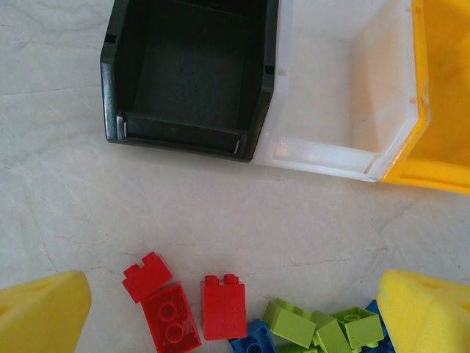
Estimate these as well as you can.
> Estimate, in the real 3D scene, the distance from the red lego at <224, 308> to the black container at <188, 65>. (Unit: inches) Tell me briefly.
Just about 8.8 inches.
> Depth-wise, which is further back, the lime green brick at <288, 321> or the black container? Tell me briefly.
It's the black container.
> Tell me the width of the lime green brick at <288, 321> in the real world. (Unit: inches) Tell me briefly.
Close to 1.6 inches.
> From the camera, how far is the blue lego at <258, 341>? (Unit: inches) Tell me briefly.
Roughly 9.1 inches from the viewpoint.
